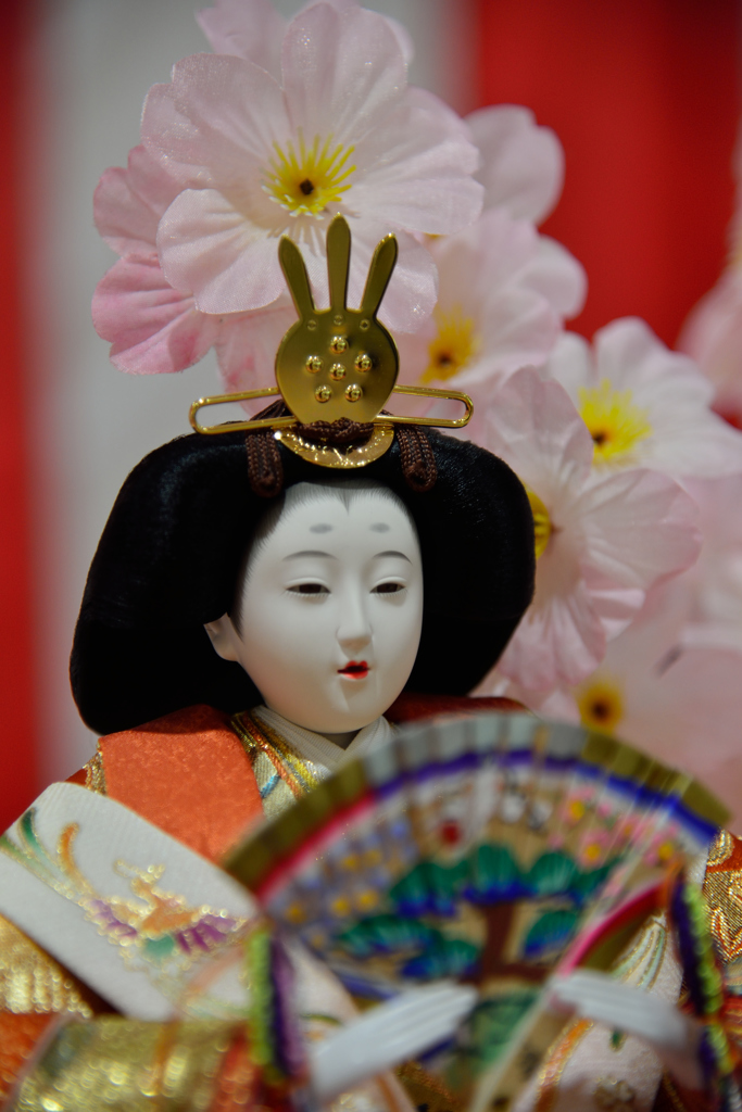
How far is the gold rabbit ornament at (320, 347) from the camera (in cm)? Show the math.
Edge pixels: (189, 418), (471, 402)
Actual span: about 5.0 cm
Span in pixels = sqrt((471 - 189)^2 + (418 - 402)^2) = 282 px
Focal length: about 3710 px
Distance = focal length * actual span / span in pixels = 3710 * 5.0 / 282 = 65.8 cm
